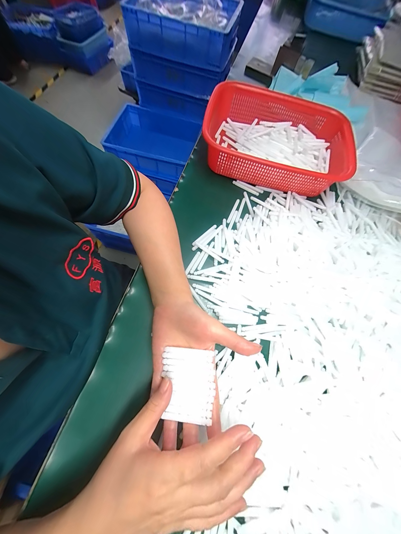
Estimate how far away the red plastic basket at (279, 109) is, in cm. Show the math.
Endpoints: (202, 121), (356, 164)
Real size ≈ 33.4 cm
Apparent size = sqrt((356 - 202)^2 + (164 - 121)^2) = 160 px
Focal length ≈ 190 px
Depth = focal length * real size / apparent size = 190 * 33.4 / 160 = 39.7 cm
